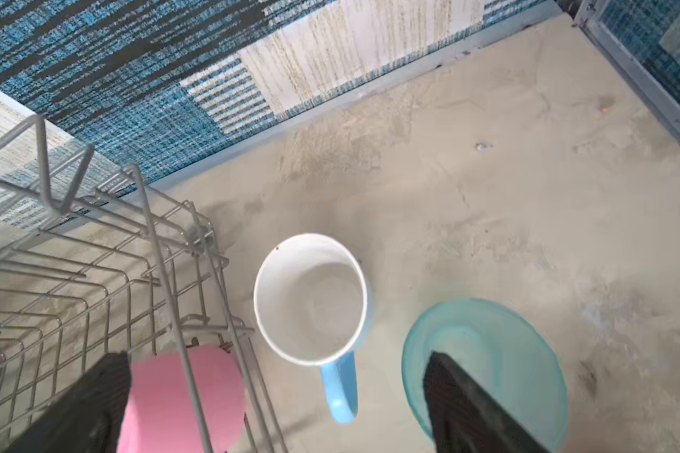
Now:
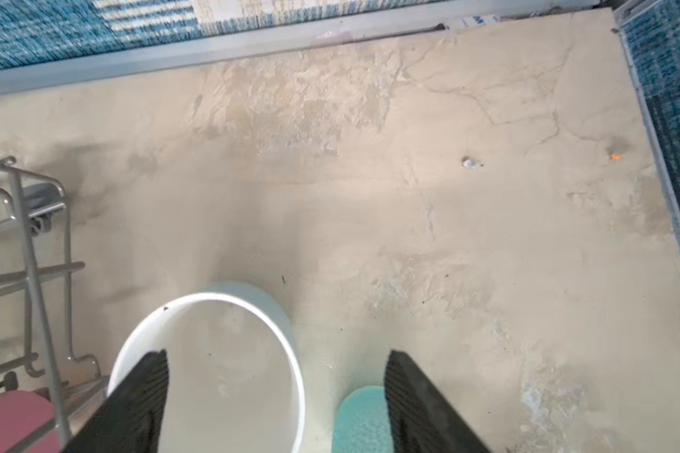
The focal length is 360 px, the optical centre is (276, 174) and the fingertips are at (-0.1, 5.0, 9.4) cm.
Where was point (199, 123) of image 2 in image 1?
[285, 172]
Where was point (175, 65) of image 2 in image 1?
[264, 143]
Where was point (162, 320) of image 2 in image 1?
[275, 266]
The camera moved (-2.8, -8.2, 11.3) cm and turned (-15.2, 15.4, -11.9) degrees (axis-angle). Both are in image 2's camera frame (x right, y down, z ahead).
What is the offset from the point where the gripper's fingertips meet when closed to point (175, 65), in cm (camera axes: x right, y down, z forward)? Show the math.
Same point in image 1: (264, 143)
Lens distortion: small, but non-square pixels can throw off triangulation
Depth by eye ~ 29.0 cm
Right of the camera ~ -8.1 cm
Down from the camera ~ -8.2 cm
From the fingertips = (right, down, depth) - fingertips = (-8.1, -8.2, 29.0) - (-0.1, 5.0, 9.4) = (-8.0, -13.2, 19.6) cm
If I closed now, would that point be between the fingertips? no
